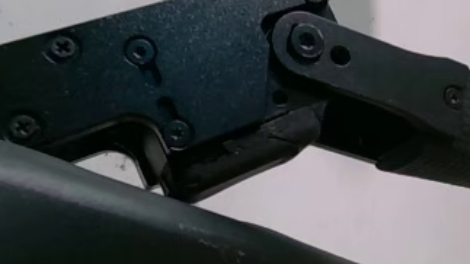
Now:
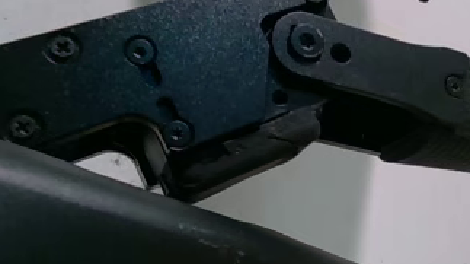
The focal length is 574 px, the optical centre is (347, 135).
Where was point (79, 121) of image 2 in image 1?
on the gripper
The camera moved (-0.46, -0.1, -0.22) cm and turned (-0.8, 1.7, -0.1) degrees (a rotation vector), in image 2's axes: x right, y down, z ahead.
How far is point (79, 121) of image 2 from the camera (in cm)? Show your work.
Same point in image 1: it moves with the camera, so can't triangulate
Estimated depth: about 7.4 cm
